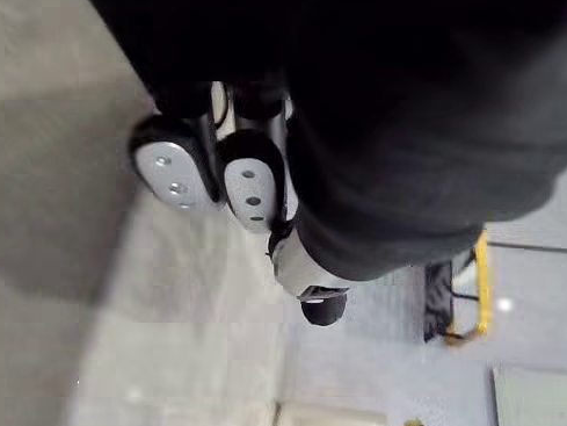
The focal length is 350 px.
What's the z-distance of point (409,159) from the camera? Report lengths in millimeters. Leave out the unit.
59

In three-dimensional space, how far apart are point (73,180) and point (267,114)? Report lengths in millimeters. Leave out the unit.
53

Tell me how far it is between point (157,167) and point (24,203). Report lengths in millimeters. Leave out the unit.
31

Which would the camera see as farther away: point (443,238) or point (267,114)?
point (267,114)

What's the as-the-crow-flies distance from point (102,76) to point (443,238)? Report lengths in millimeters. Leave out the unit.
97

